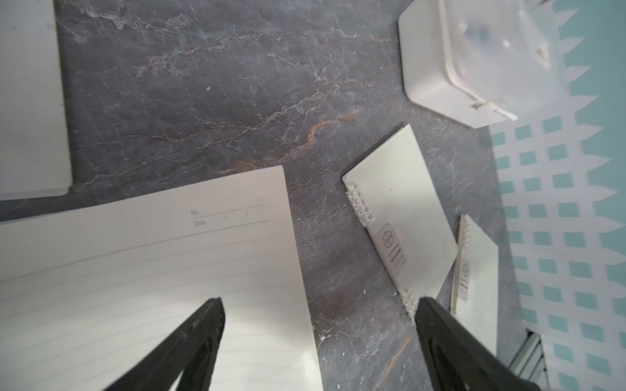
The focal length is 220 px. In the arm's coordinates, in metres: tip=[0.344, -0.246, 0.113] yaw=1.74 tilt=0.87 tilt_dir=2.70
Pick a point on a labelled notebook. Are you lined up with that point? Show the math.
Labelled notebook: pixel (109, 272)
Spot straight below the gripper: (247, 279)
Error right in the image ≈ -0.085 m
Error up in the image ≈ 0.012 m
Image right, in the arm's axes = (cos(yaw), sin(yaw)) = (cos(1.74), sin(1.74)) = (-0.168, 0.986)
Image up, in the arm's axes = (-sin(yaw), cos(yaw)) = (-0.986, -0.168)
Move = error right × image right + error up × image up = -0.085 × (-0.168, 0.986) + 0.012 × (-0.986, -0.168) = (0.002, -0.086) m
Target = tip + move = (0.344, -0.246) + (0.002, -0.086) = (0.346, -0.332) m
Length of the move = √(0.002² + (-0.086)²) = 0.086 m
Lined up (within 0.02 m)? 0.086 ≥ 0.02, so no
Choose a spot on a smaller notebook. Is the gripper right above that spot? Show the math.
Smaller notebook: pixel (474, 282)
Spot straight below the gripper: (247, 279)
Error right in the image ≈ 0.376 m
Error up in the image ≈ -0.039 m
Image right, in the arm's axes = (cos(yaw), sin(yaw)) = (cos(1.74), sin(1.74)) = (-0.168, 0.986)
Image up, in the arm's axes = (-sin(yaw), cos(yaw)) = (-0.986, -0.168)
Move = error right × image right + error up × image up = 0.376 × (-0.168, 0.986) + (-0.039) × (-0.986, -0.168) = (-0.025, 0.377) m
Target = tip + move = (0.344, -0.246) + (-0.025, 0.377) = (0.319, 0.131) m
Length of the move = √((-0.025)² + 0.377²) = 0.378 m
Lined up (within 0.02 m)? 0.378 ≥ 0.02, so no
